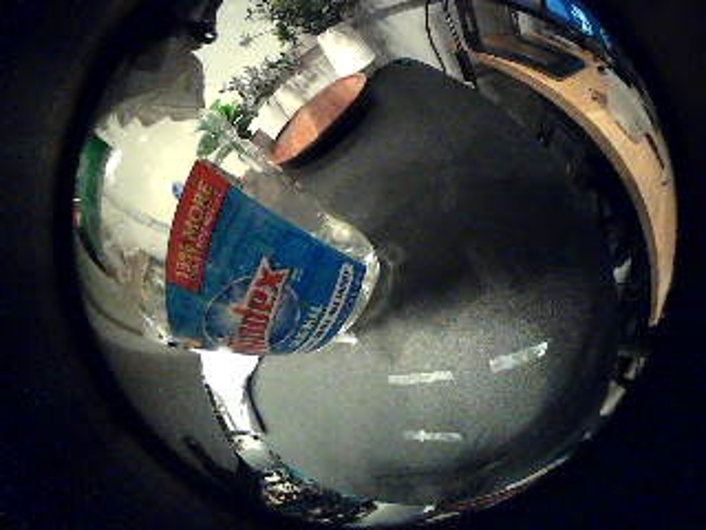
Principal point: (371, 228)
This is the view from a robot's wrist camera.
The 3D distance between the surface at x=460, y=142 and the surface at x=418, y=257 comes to 13 cm.
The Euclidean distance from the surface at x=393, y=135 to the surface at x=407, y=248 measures 15 cm.
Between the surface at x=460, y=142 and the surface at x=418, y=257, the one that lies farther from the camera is the surface at x=460, y=142.
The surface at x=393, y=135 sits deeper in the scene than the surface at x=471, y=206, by 8 cm.
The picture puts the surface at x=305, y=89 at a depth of 39 cm.
